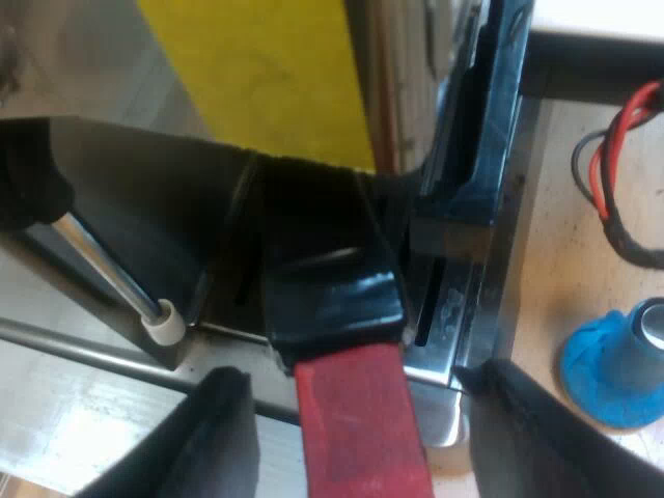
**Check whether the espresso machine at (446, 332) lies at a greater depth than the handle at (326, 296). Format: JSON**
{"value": true}

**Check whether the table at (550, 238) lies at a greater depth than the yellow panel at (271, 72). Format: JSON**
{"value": true}

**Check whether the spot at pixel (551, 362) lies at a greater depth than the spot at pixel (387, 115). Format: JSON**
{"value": true}

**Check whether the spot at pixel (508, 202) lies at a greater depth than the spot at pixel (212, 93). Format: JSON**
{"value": true}

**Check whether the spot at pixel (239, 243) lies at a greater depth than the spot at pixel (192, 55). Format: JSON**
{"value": true}

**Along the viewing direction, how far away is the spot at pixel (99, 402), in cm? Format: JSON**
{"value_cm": 26.2}

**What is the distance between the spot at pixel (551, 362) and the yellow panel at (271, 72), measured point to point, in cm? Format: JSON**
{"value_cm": 25.6}

